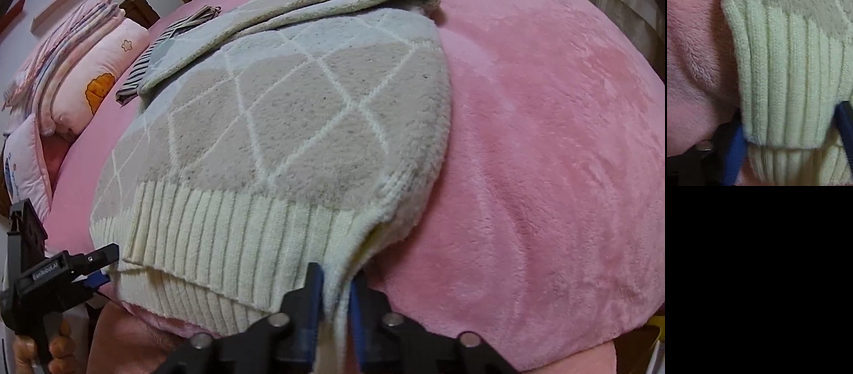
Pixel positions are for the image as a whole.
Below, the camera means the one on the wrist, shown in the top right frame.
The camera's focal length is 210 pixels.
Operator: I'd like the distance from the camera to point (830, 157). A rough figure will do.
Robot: Around 11 centimetres
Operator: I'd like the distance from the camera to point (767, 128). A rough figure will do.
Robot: Around 10 centimetres
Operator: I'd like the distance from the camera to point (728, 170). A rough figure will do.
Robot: Around 8 centimetres
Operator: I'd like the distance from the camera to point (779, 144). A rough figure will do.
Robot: Around 10 centimetres
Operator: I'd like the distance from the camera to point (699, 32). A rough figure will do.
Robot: Around 9 centimetres
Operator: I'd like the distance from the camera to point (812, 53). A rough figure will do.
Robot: Around 9 centimetres
